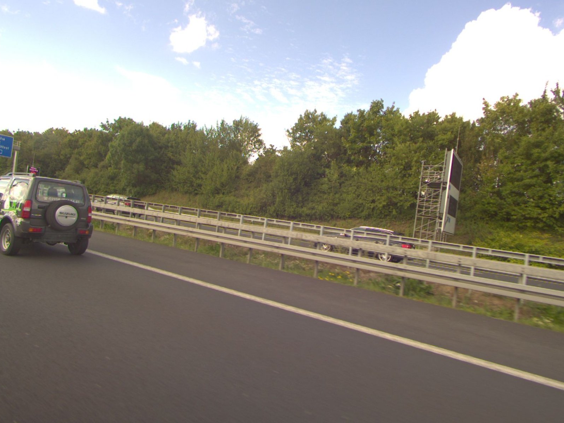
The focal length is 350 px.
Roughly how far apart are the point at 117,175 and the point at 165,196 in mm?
8006

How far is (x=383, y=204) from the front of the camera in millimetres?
30919

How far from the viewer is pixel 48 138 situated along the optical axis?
236 feet

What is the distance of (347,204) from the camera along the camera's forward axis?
3364 cm

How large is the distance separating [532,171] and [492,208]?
3.78m

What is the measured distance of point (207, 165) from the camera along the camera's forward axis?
146 feet

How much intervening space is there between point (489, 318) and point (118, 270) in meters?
7.86

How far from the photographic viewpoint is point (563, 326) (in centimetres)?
768

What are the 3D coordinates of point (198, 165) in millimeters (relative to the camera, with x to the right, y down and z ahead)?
(-10835, -5766, 45793)

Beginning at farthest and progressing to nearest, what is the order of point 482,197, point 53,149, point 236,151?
point 53,149 → point 236,151 → point 482,197

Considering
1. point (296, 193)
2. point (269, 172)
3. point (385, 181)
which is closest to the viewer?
point (385, 181)

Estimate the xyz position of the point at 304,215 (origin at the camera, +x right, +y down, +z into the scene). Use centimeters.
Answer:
(229, 42, 3534)

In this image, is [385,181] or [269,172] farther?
[269,172]

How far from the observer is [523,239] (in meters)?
23.8

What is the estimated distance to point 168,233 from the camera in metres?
17.5

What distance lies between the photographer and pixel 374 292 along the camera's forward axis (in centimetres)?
854

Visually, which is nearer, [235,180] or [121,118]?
[235,180]

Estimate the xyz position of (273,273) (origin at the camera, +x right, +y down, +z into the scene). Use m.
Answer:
(-0.23, 1.66, 9.74)

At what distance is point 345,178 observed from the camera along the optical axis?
36.4 metres

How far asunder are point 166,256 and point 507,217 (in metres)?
28.8

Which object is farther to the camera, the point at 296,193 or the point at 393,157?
the point at 296,193

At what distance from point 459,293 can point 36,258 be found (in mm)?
9365

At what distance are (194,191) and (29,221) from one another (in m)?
40.3
